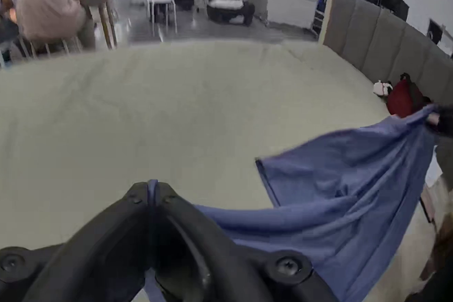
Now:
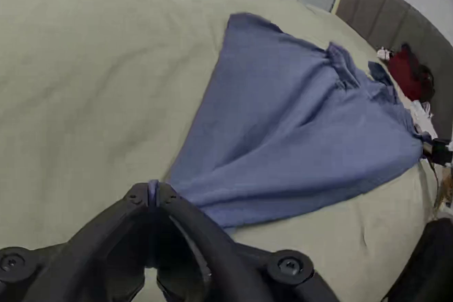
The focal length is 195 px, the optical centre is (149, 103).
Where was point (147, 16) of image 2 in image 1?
[98, 179]
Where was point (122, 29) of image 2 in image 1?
[74, 210]
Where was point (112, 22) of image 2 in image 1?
[65, 194]
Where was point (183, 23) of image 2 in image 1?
hidden
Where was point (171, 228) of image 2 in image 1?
on the gripper
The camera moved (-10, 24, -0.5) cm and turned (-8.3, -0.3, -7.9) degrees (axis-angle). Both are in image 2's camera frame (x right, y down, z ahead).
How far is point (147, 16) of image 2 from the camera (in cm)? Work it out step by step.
In image 1: (98, 179)
Lens distortion: too large to triangulate
Depth ≈ 34.6 cm
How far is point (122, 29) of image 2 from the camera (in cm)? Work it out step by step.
In image 1: (74, 210)
Lens distortion: too large to triangulate
Depth ≈ 30.5 cm
